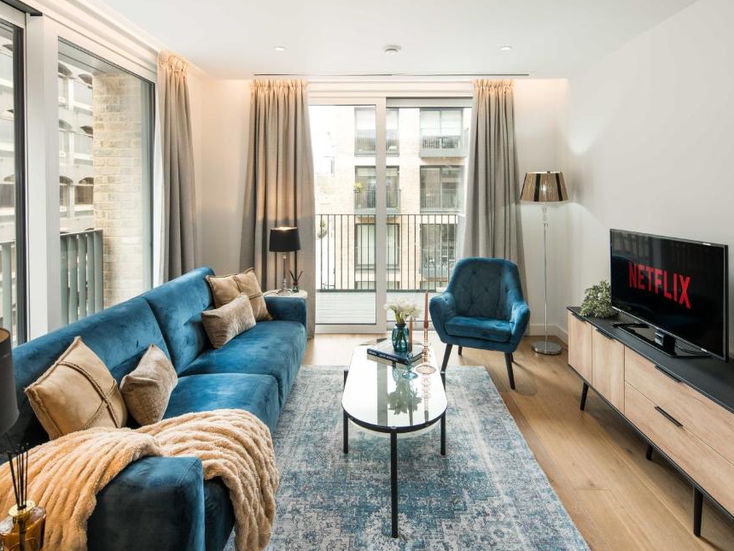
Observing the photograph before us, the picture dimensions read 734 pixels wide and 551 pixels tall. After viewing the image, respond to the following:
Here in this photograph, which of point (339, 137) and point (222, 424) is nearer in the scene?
point (222, 424)

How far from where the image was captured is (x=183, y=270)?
4473 mm

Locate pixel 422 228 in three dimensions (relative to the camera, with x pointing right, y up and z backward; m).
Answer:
(0.63, 0.54, -5.79)

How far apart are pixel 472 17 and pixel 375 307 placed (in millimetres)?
3110

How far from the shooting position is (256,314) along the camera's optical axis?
3985mm

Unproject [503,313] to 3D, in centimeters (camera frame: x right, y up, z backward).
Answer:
(117, -32, -432)

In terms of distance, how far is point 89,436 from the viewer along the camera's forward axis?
5.51 ft

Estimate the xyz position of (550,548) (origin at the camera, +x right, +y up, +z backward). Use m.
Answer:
(0.73, -1.09, -2.02)

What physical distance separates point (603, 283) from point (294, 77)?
11.3ft

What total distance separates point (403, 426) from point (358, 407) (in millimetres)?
314

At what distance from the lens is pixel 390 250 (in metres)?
5.70

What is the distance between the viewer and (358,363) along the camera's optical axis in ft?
10.3

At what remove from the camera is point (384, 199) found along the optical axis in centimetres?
533

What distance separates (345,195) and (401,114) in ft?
3.40

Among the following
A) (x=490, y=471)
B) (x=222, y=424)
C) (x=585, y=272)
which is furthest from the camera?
(x=585, y=272)

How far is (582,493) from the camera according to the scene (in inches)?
97.1

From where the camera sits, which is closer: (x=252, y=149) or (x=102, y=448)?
(x=102, y=448)

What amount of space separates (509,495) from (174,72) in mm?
4055

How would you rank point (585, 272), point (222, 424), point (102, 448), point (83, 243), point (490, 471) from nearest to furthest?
point (102, 448), point (222, 424), point (490, 471), point (83, 243), point (585, 272)

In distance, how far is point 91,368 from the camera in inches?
77.6

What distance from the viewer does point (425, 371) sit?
295 cm

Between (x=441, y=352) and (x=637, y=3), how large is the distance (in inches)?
122
